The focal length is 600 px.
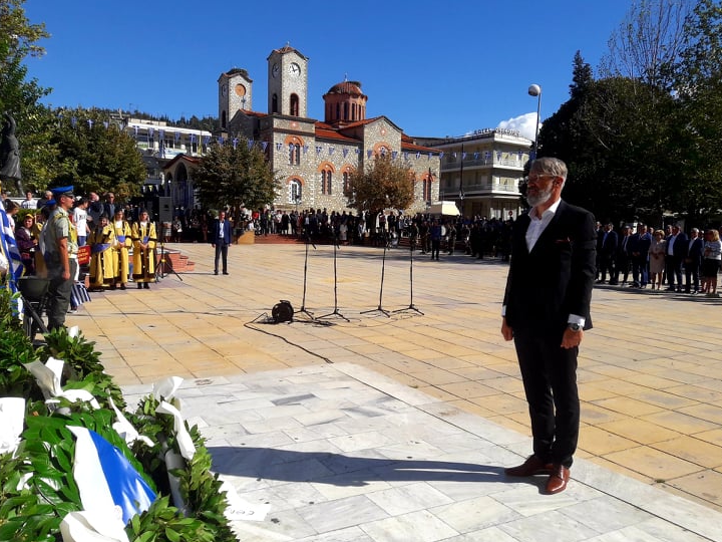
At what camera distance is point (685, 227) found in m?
26.6

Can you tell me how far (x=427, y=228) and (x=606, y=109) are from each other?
1004 cm

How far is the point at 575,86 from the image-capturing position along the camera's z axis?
3494 cm

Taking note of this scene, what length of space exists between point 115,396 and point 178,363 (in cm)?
433

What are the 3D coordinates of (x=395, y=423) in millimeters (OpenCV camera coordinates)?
(265, 1159, 4601)

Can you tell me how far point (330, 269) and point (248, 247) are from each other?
12580mm

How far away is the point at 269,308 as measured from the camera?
10620 millimetres

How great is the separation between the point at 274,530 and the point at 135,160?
4208 centimetres

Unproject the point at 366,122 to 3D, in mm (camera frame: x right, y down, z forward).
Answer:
(551, -14608, 59583)

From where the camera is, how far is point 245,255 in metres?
24.6

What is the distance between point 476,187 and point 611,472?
6739 centimetres

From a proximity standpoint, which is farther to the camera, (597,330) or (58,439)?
(597,330)

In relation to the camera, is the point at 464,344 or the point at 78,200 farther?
the point at 78,200

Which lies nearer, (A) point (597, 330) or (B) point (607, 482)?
(B) point (607, 482)

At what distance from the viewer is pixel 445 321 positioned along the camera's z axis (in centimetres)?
954

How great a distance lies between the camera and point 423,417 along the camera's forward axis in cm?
475

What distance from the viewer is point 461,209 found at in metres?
66.9

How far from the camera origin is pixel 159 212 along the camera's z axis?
1454 inches

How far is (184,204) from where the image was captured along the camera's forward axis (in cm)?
5094

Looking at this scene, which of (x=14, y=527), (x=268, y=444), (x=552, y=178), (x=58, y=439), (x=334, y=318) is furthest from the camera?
(x=334, y=318)

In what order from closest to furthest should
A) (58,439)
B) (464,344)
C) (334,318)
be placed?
(58,439) → (464,344) → (334,318)

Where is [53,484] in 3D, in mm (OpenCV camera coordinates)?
(-744, 516, 1470)

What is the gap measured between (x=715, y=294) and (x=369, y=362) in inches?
458
